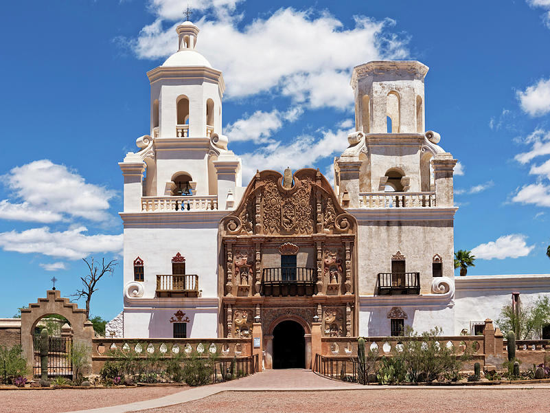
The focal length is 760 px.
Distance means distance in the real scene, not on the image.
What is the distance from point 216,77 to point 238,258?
35.7ft

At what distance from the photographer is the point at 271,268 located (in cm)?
3897

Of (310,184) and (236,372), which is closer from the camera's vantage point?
(236,372)

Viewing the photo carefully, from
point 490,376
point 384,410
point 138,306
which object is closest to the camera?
point 384,410

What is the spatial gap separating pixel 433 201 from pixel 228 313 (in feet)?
39.8

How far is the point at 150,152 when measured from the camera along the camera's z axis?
41603mm

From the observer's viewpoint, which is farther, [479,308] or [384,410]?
[479,308]

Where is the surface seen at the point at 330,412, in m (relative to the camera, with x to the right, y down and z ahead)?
(1.46, 5.42, 19.98)

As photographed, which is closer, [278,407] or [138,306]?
[278,407]

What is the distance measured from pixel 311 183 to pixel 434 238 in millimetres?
6929

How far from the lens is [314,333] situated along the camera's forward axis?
35.2 meters

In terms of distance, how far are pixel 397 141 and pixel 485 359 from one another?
13.4 m

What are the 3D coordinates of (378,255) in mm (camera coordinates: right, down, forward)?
(5318, 2536, 38930)

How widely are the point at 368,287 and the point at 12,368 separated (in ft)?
57.7

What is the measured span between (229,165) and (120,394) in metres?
16.8

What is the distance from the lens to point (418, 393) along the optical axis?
24275mm

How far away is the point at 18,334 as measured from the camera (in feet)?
110

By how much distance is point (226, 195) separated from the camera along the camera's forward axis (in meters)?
39.9

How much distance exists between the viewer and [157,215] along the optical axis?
39.4 meters

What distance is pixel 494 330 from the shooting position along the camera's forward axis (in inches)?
1325

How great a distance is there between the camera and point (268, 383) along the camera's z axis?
2805 centimetres

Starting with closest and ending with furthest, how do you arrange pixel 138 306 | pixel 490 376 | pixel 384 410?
pixel 384 410, pixel 490 376, pixel 138 306

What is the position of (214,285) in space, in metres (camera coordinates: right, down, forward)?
(-3.10, 4.05, 38.91)
